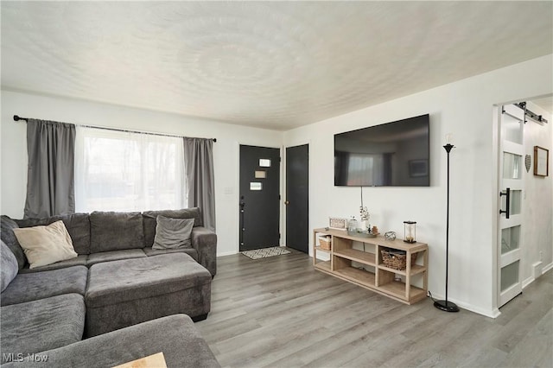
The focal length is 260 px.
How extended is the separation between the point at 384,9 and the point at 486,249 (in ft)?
8.17

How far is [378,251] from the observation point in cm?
320

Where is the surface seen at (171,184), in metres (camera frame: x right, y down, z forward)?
(-1.71, 0.01, 4.33)

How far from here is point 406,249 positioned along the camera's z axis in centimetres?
290

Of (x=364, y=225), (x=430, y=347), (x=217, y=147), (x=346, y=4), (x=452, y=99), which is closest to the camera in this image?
(x=346, y=4)

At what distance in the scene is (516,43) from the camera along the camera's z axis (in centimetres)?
210

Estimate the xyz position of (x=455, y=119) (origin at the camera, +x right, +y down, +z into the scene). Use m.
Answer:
(1.97, -0.71, 2.91)

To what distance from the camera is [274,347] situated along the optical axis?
213 centimetres

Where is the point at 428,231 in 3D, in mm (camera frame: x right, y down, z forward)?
(1804, 571, 3152)

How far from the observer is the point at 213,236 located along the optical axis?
12.0 feet

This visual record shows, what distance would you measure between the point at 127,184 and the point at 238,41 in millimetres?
2928

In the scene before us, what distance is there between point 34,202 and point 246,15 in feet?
11.5

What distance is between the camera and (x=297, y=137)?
5.20 m

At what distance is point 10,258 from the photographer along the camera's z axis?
2.33m

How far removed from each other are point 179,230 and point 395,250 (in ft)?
9.40

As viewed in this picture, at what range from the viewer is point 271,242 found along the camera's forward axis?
17.7 feet

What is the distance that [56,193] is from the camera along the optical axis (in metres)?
3.44

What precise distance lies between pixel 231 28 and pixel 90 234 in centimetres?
300

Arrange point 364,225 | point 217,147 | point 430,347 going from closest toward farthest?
point 430,347, point 364,225, point 217,147

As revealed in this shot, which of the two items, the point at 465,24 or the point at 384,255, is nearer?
the point at 465,24

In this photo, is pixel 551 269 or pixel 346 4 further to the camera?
pixel 551 269

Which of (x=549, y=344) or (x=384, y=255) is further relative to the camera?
(x=384, y=255)

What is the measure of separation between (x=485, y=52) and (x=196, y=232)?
3696mm
